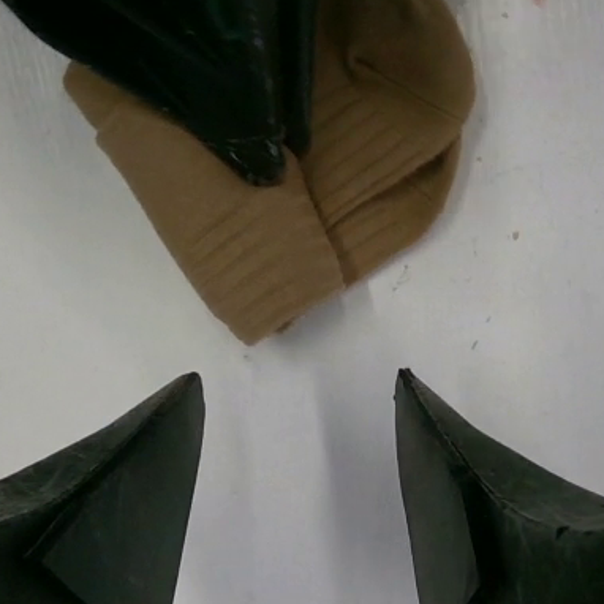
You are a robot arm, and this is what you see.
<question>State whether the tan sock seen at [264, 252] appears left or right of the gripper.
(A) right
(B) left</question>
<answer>(B) left</answer>
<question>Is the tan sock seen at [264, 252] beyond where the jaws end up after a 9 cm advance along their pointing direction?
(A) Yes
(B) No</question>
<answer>(B) No</answer>
